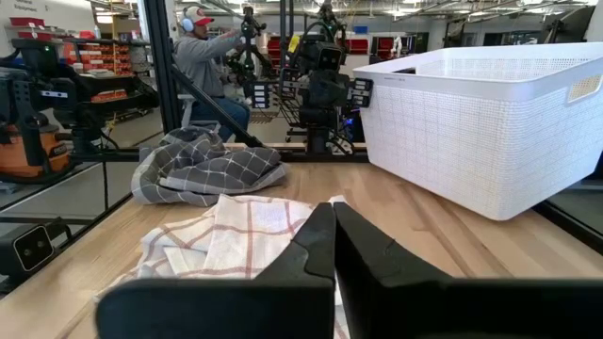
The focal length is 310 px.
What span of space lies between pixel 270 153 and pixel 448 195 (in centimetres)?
35.0

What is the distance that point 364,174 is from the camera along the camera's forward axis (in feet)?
2.10

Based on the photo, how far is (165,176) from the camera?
61.4 centimetres

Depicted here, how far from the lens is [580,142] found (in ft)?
1.55

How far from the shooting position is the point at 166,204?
522 mm

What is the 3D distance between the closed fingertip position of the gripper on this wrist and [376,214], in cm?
39.7

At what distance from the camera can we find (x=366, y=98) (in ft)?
1.97

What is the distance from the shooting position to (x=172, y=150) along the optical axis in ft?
2.09

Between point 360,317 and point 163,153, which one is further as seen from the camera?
point 163,153

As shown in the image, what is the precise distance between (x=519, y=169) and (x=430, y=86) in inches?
6.75

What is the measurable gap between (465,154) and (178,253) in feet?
1.39

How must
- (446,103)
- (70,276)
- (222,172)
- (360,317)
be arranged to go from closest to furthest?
1. (360,317)
2. (70,276)
3. (446,103)
4. (222,172)

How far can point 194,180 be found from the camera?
583mm

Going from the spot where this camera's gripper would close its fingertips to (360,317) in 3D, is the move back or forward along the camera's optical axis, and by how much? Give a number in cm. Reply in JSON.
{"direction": "back", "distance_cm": 3.8}

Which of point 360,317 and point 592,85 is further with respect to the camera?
point 592,85

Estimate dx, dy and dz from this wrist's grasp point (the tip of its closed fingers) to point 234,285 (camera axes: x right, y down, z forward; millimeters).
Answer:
(-18, -5, -75)

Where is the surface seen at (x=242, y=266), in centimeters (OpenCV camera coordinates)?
(-6.6, 11.1, 34.9)

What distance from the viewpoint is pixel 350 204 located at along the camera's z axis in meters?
0.52

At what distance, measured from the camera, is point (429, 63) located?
2.478 ft

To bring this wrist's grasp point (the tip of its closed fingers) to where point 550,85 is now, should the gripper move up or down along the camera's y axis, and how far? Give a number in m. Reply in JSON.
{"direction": "up", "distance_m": 0.121}

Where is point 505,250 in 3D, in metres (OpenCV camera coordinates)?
(0.271, 0.106, 0.400)

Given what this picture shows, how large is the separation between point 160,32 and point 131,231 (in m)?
0.47

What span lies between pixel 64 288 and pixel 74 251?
7.3 cm

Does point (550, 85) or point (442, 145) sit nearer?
point (550, 85)

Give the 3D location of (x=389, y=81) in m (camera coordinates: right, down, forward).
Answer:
(0.158, -0.157, 0.541)

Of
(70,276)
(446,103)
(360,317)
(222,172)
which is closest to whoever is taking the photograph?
(360,317)

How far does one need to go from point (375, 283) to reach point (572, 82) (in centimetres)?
48.2
